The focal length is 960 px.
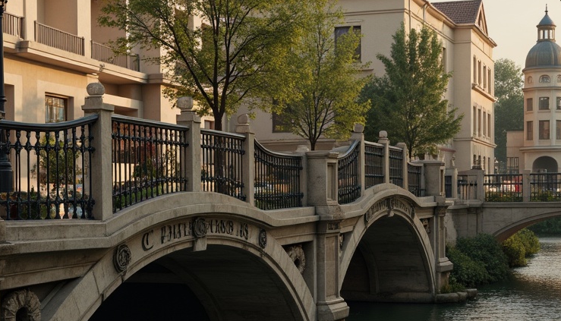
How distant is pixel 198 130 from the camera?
1348 centimetres

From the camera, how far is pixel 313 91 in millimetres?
37050

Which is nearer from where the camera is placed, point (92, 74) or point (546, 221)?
point (92, 74)

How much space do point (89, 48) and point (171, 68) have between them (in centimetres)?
262

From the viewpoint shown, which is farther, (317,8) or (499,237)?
(499,237)

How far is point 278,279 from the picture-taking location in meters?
16.7

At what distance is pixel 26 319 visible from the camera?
9.56 meters

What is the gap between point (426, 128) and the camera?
1746 inches

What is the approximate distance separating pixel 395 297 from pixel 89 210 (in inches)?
773

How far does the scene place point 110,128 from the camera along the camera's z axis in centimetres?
1089

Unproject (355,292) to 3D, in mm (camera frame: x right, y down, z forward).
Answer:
(2354, 4137, 29848)

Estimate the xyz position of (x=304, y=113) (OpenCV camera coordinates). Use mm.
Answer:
(972, -1882, 38367)

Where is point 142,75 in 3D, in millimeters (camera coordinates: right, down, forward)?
(-4784, -2941, 33157)

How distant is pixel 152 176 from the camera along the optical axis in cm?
1238

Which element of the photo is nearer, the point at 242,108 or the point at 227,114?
the point at 227,114

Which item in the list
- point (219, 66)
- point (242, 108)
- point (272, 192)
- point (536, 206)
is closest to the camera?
point (272, 192)

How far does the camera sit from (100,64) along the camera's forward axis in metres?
29.9

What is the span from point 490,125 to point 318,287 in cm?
5423

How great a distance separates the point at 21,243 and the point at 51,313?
131 cm

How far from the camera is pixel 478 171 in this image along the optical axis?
38.4 meters

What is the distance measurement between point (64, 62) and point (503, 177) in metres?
20.5

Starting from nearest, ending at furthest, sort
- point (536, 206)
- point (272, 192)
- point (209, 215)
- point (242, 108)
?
1. point (209, 215)
2. point (272, 192)
3. point (536, 206)
4. point (242, 108)

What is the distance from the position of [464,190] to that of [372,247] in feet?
34.9
